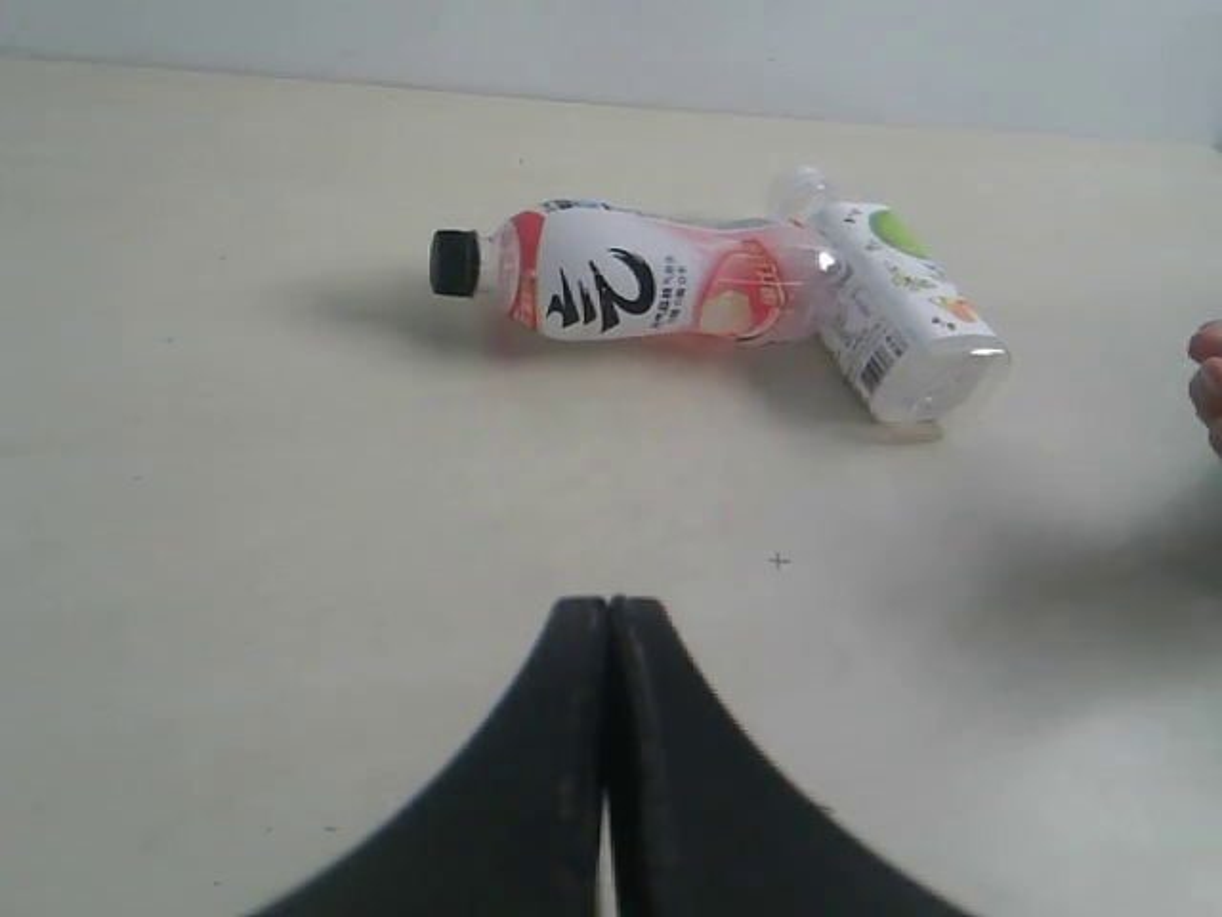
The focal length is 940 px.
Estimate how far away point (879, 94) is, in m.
0.736
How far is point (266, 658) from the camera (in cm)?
32.1
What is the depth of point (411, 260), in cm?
48.9
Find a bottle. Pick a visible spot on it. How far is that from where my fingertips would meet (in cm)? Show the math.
Where the fingertips would meet: pixel (620, 666), depth ≈ 12.0 cm
Bottle: pixel (909, 342), depth ≈ 45.8 cm
Forward = object depth − fingertip depth = 45.8 − 12.0 = 33.8 cm
Right of the fingertips ≈ 14.5 cm
Down from the fingertips ≈ -6.7 cm
Straight-line distance = √(forward² + right² + down²) = √(33.8² + 14.5² + (-6.7)²) = 37.4 cm
